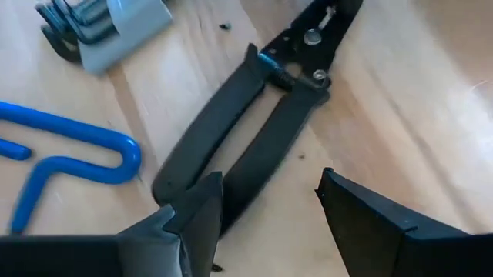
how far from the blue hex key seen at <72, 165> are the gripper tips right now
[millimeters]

107 millimetres

